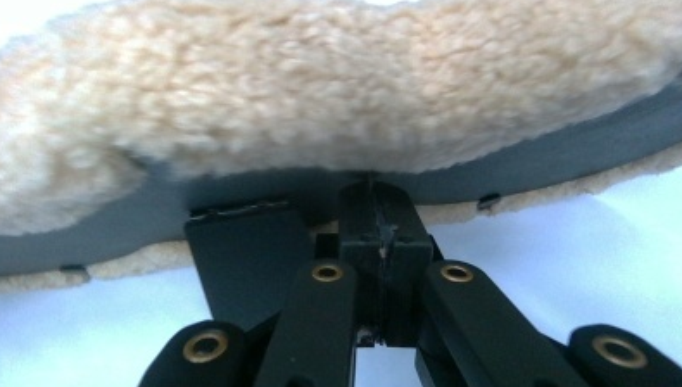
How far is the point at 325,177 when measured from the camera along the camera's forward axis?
0.329ft

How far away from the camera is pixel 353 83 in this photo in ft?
0.226

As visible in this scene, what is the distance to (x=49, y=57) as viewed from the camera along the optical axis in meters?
0.066

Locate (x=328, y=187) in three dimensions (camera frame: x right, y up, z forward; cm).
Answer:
(-0.4, 0.2, 11.3)

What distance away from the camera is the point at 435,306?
6.7 centimetres

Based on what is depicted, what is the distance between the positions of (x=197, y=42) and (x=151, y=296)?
0.137 meters

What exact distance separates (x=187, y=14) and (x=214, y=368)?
2.32 inches

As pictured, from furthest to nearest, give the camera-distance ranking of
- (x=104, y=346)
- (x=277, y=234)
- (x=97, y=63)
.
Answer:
(x=104, y=346)
(x=277, y=234)
(x=97, y=63)

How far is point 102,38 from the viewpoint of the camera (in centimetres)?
6.6

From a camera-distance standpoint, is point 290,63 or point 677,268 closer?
point 290,63

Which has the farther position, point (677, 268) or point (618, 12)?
point (677, 268)

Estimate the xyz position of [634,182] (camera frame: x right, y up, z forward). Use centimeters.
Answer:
(13.9, 0.5, 18.0)

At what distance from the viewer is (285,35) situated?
0.217 ft

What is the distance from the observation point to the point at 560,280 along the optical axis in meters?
0.160

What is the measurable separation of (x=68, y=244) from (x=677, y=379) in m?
0.154

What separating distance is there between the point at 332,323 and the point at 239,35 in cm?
5.2

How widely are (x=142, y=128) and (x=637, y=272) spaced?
191 millimetres

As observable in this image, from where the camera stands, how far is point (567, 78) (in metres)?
0.071

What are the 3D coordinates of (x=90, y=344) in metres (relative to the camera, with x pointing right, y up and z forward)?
(-0.107, -0.065, 0.156)

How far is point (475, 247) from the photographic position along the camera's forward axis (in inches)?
6.64

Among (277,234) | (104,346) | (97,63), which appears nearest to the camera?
(97,63)

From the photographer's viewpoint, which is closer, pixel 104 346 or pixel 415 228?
pixel 415 228

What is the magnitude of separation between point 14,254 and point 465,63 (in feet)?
0.494
